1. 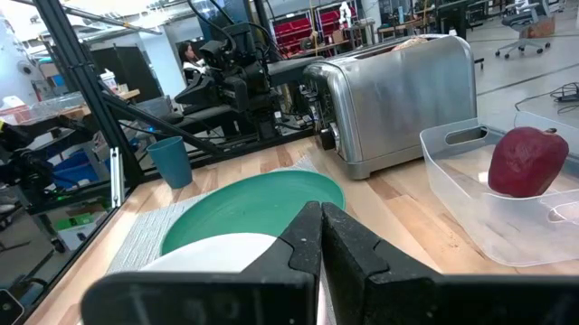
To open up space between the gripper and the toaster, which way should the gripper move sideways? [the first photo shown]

left

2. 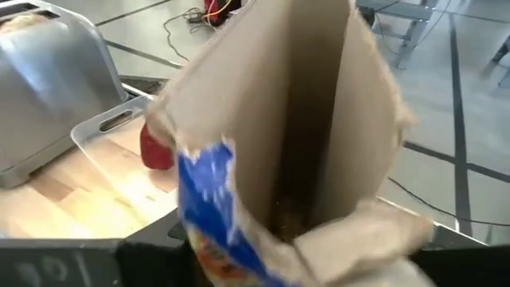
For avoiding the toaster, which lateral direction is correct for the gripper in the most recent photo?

right

